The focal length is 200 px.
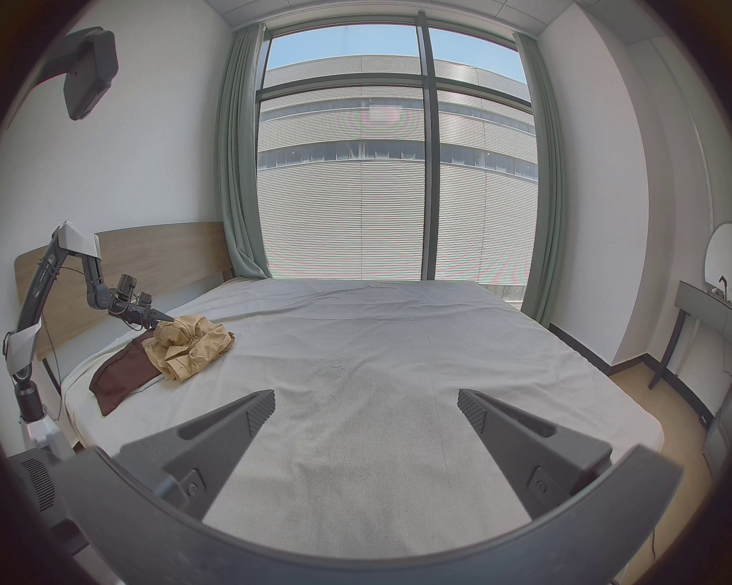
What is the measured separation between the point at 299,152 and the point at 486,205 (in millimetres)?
1472

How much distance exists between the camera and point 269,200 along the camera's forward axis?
1364 mm

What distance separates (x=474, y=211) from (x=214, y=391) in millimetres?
1736

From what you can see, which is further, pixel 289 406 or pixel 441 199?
pixel 441 199

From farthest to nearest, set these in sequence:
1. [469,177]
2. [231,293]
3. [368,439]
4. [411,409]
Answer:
[469,177] > [231,293] > [411,409] > [368,439]

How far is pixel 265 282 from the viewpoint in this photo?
4.485 feet

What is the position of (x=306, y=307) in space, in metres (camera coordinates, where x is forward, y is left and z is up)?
(0.927, 0.283, -0.069)

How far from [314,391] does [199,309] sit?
34.47 inches

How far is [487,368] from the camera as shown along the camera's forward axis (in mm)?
483

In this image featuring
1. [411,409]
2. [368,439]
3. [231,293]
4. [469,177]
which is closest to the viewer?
[368,439]

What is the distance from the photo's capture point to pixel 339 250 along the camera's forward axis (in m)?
1.504

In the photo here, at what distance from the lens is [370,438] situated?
0.316 m

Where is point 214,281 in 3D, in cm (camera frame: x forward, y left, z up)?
(126.8, 114.1, 8.9)

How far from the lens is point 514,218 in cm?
128.0

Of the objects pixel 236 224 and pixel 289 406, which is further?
pixel 236 224

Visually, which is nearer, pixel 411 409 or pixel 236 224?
pixel 411 409

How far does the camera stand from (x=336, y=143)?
4.147 ft

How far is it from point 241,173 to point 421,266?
157.0 centimetres

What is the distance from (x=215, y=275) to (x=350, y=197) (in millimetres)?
1191

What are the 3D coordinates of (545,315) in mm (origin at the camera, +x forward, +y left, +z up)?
(1271, -1478, -185)

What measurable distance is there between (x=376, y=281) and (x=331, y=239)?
47.6 cm

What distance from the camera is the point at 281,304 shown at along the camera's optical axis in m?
0.963

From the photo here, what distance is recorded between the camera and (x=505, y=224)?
130.3cm
